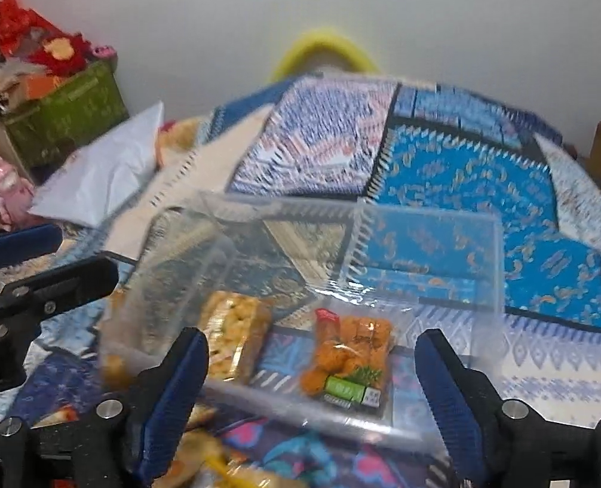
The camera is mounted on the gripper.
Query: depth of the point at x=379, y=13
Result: 105.2 centimeters
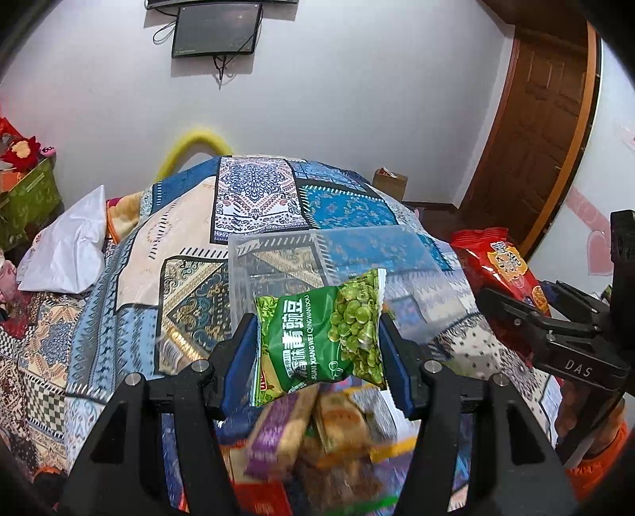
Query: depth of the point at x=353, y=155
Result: 143.6 centimeters
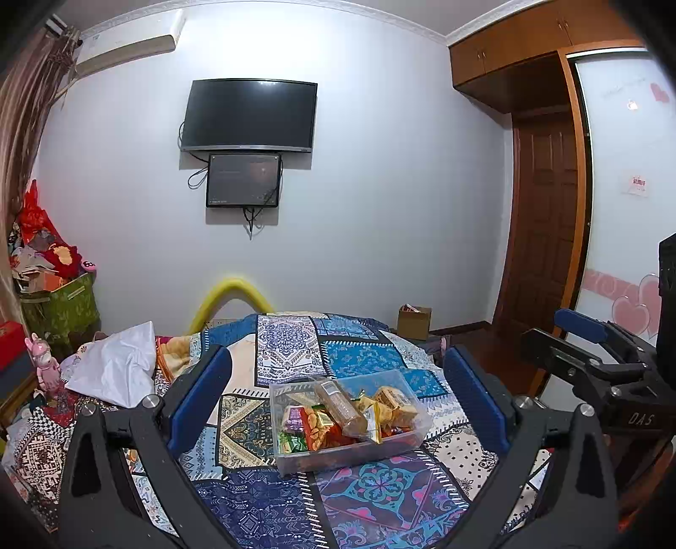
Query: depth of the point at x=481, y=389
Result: 8.0 centimeters
